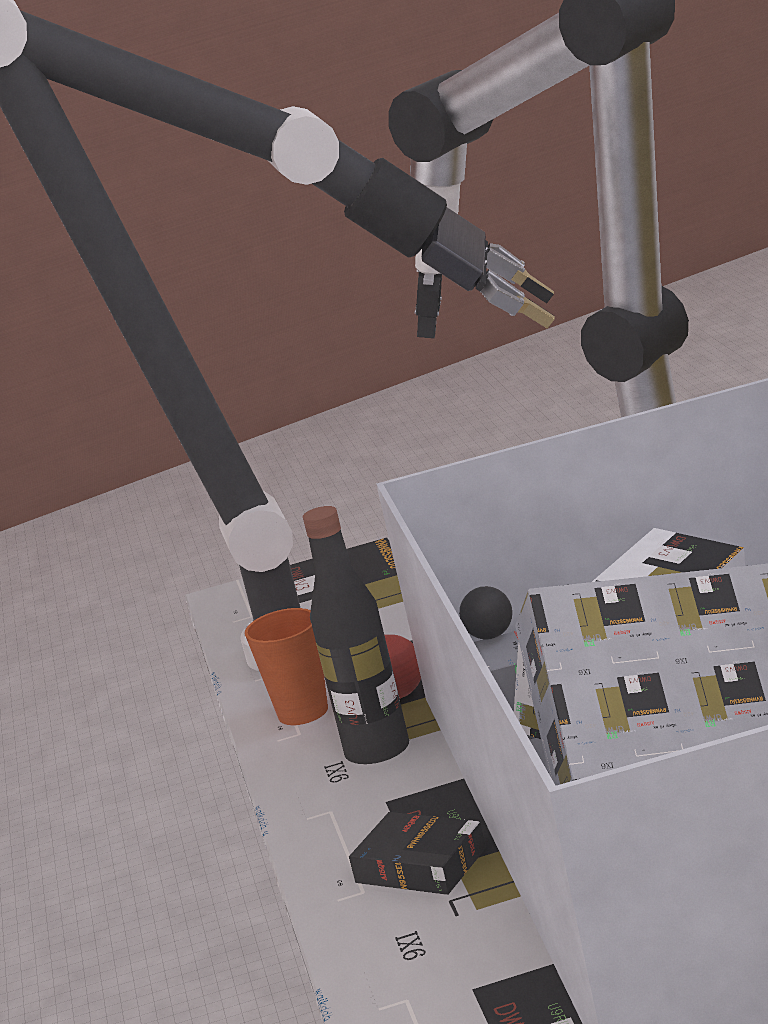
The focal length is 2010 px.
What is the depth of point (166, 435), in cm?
504.8
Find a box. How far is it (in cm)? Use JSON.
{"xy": [417, 852], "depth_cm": 157.5}
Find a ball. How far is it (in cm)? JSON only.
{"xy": [486, 612], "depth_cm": 175.5}
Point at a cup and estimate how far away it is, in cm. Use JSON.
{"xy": [289, 664], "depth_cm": 184.7}
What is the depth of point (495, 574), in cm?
183.5
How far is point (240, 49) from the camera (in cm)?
489.1
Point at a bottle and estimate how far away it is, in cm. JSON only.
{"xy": [352, 648], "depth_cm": 173.7}
